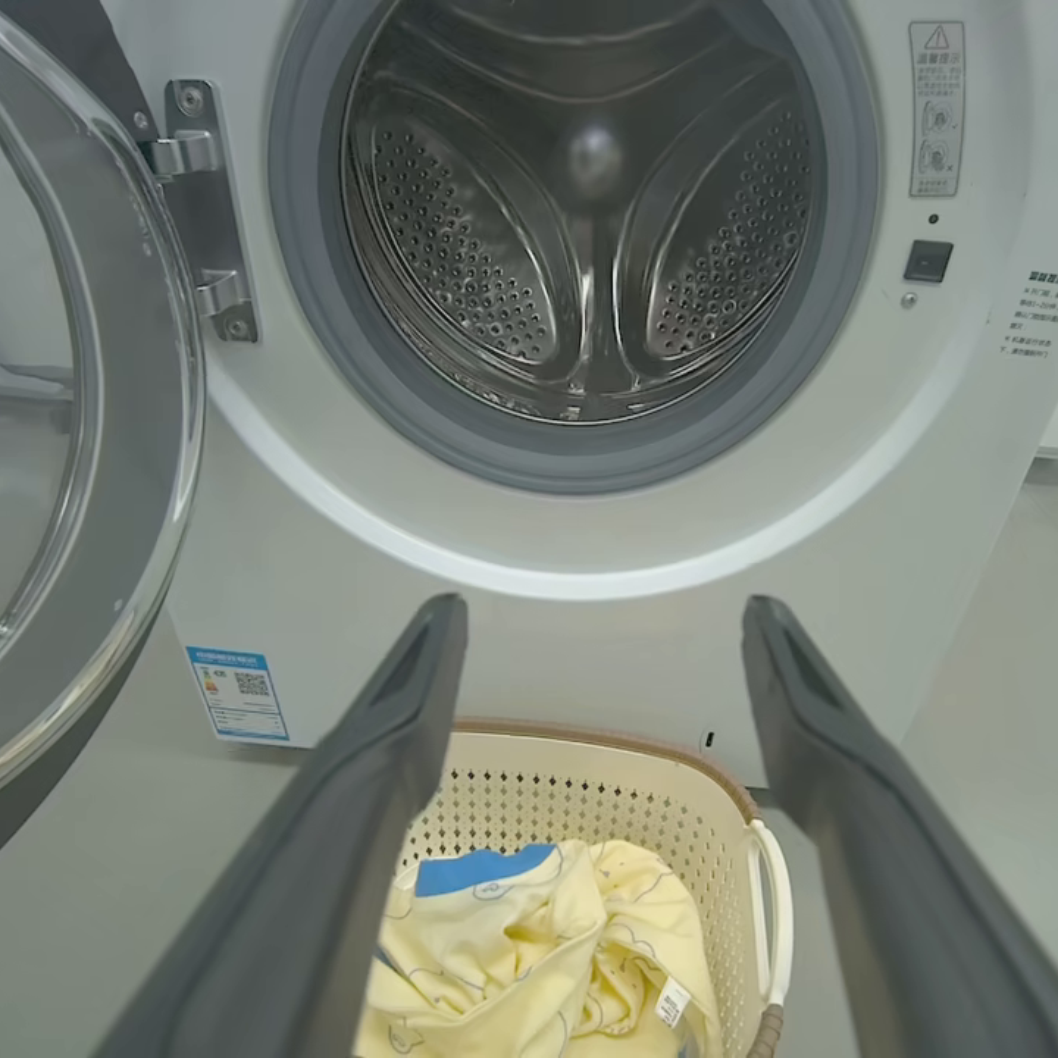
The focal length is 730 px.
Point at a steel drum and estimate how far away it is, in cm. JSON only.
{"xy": [584, 206], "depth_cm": 43.9}
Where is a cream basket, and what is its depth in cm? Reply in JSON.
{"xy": [573, 779], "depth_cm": 53.4}
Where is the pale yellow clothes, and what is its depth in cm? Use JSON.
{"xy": [529, 939], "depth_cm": 41.3}
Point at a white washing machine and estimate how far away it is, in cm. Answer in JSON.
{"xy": [606, 619], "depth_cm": 52.5}
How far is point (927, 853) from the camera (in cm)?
6.6
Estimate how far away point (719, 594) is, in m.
0.51
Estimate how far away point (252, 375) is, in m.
0.45
